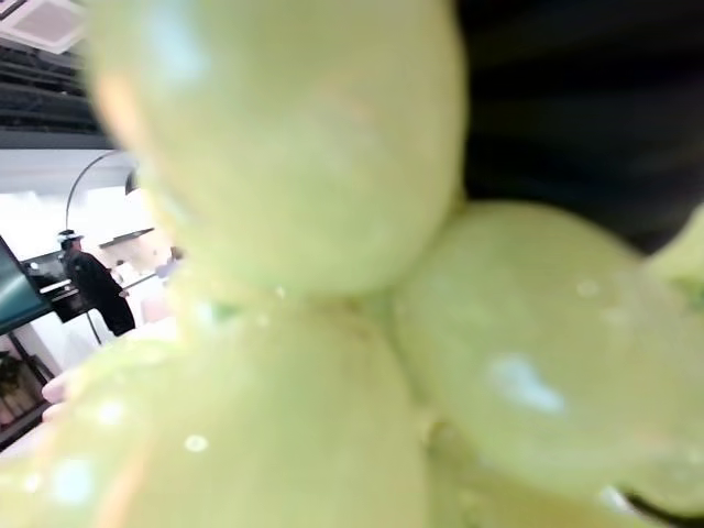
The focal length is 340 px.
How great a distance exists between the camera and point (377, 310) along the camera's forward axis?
5.8 cm

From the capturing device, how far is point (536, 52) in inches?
1.52

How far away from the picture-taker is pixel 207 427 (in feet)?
0.16

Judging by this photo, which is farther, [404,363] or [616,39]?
[404,363]

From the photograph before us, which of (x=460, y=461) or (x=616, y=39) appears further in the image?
(x=460, y=461)

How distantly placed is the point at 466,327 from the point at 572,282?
0.64 inches

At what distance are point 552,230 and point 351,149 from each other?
30mm

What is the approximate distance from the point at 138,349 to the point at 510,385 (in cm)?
6.3

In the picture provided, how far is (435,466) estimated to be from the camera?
55 millimetres

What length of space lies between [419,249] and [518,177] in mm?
16

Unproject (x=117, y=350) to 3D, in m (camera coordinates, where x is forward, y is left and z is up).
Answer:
(0.064, 0.046, -0.013)

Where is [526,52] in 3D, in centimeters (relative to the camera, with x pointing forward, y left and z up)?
(3.9, -1.8, 2.6)

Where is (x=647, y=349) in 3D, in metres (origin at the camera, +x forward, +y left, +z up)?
(0.049, -0.040, -0.009)

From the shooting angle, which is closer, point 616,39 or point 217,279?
point 616,39

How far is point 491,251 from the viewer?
0.05 metres

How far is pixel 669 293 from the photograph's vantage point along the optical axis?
50mm

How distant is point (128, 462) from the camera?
48 millimetres

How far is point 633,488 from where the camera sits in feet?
0.17

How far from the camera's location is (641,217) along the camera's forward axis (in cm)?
4.6

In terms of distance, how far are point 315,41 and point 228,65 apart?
0.01m

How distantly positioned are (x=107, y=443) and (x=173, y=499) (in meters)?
0.01
